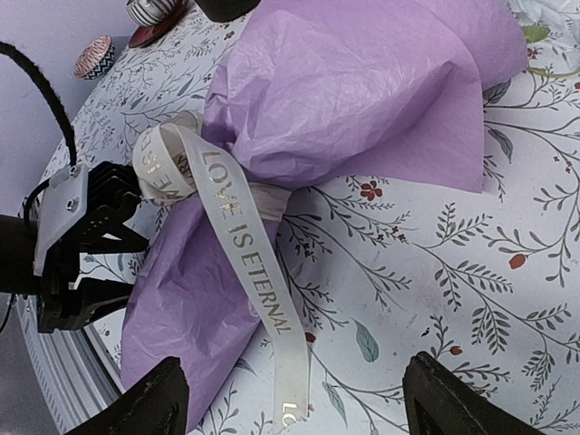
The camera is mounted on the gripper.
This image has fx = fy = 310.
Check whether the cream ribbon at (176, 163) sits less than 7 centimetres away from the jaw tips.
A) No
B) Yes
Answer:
A
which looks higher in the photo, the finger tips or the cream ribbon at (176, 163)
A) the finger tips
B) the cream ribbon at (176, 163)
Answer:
B
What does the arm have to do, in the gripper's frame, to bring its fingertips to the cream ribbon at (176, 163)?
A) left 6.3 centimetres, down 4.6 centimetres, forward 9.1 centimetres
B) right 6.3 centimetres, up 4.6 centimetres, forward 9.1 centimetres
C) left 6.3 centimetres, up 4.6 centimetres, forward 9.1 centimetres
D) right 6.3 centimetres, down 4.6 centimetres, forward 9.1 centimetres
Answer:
C
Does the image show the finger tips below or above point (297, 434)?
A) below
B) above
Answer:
B
